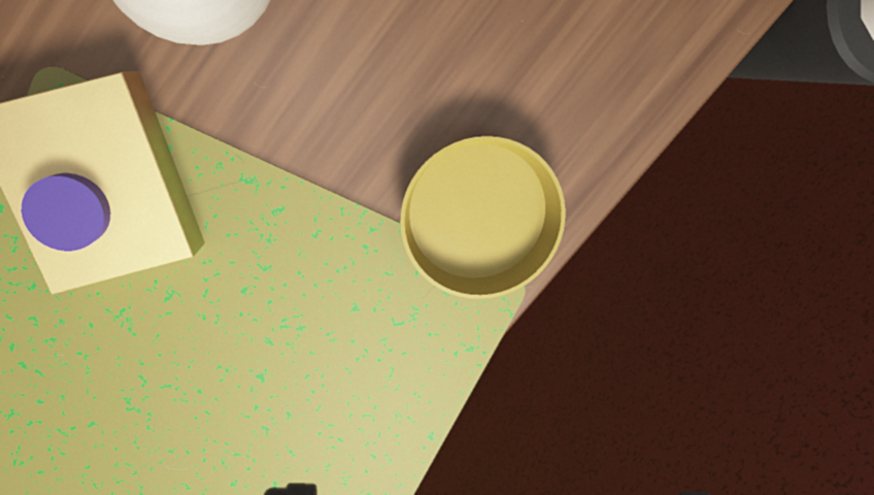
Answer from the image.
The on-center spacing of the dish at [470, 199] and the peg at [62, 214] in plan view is 18.2 cm.
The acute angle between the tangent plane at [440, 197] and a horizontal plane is 0°.
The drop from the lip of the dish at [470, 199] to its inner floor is 1.5 cm.
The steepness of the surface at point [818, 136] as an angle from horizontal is 90°.
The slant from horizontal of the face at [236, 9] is 61°.
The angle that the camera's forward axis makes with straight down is 18°.
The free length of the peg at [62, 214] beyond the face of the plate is 0.8 cm.
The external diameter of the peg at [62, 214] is 3.2 cm.
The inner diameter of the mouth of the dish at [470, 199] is 7.5 cm.
